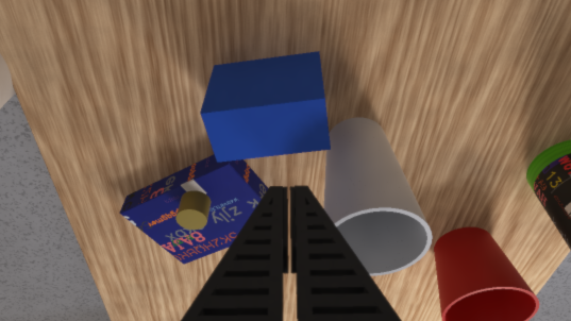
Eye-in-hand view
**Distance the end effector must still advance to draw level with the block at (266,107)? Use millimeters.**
111 millimeters

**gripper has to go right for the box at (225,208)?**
no

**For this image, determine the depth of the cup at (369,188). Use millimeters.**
267 millimeters

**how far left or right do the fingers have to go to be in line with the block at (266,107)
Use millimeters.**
13 millimeters to the left

